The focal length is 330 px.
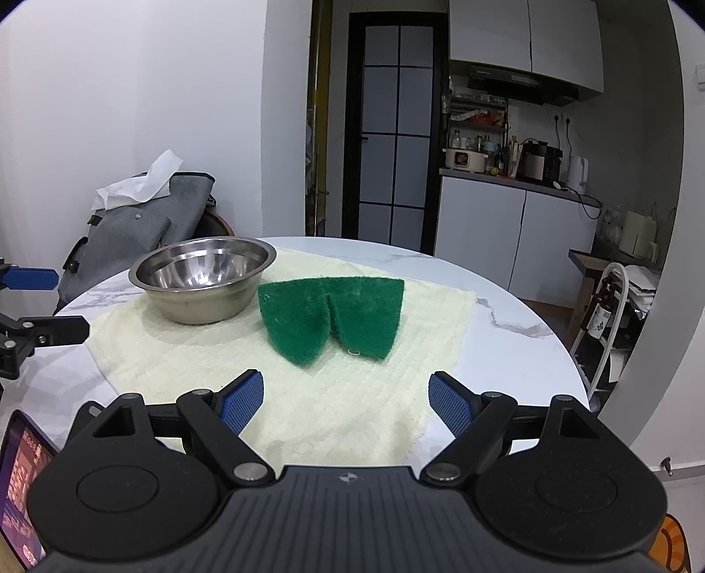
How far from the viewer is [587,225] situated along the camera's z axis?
1447mm

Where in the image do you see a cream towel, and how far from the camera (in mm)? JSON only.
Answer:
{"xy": [353, 397], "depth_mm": 210}

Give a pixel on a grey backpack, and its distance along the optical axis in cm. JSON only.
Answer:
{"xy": [141, 238], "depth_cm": 56.4}

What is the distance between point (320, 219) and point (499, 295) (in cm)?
208.3

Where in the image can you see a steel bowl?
(204, 278)

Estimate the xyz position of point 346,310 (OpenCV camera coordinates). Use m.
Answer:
(-0.003, 0.009, 0.272)

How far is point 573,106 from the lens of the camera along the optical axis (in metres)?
1.527

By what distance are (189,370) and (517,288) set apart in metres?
1.893

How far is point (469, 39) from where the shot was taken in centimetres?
131.1

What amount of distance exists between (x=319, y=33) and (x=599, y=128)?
6.710 feet

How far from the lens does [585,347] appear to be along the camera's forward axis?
978 millimetres

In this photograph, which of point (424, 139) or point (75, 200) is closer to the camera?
point (75, 200)

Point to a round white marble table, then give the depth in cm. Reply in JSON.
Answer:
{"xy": [507, 318], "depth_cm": 31.9}

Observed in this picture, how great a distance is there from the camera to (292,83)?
70.1 cm

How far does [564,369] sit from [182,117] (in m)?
0.907

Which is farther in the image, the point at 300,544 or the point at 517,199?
the point at 517,199

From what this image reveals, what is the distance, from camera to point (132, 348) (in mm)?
236

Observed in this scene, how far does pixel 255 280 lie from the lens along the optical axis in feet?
0.925

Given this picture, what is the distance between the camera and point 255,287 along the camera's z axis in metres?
0.288

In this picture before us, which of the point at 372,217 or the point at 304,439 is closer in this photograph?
the point at 304,439

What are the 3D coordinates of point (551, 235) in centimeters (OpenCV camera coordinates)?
(113.2, -36.1, 155.6)
